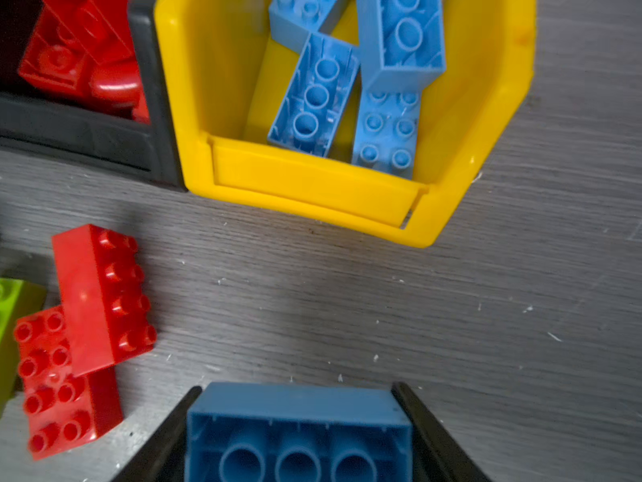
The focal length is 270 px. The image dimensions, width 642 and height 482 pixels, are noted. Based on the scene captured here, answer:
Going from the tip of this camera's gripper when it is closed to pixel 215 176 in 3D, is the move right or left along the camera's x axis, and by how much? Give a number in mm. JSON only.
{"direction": "left", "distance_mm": 40}

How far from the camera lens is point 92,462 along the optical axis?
13.5cm

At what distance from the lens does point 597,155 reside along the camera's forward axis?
174mm

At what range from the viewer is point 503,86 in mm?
90

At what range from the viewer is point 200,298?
0.149 m

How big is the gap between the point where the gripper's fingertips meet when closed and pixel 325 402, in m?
0.021

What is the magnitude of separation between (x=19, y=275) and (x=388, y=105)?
0.230 meters

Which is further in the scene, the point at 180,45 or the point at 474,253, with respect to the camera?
the point at 474,253

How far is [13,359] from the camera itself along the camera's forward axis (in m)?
0.127

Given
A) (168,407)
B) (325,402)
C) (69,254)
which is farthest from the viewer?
(168,407)

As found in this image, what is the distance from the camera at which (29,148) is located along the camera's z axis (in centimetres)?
12.3

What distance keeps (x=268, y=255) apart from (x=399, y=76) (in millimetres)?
106

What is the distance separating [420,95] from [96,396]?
21.9 centimetres

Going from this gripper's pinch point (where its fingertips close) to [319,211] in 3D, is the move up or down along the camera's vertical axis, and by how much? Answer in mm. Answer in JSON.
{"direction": "up", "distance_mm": 64}

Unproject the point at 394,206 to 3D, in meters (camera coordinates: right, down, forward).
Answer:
(0.031, -0.014, 0.121)

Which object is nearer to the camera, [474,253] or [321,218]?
[321,218]

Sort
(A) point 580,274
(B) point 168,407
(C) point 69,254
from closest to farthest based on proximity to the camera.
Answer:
(C) point 69,254, (B) point 168,407, (A) point 580,274

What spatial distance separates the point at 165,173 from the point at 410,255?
13.5cm

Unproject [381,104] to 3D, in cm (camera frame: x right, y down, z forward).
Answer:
(3.0, -6.6, 14.2)

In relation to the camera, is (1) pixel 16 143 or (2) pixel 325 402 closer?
(2) pixel 325 402

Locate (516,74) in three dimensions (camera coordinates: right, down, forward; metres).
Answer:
(0.060, -0.048, 0.090)

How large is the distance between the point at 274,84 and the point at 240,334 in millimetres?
142

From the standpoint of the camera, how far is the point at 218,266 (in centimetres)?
15.2

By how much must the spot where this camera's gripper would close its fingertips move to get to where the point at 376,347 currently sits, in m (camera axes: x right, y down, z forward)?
(0.038, 0.003, 0.056)

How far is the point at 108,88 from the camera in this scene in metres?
0.143

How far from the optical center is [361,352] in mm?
149

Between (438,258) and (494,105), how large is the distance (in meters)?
0.085
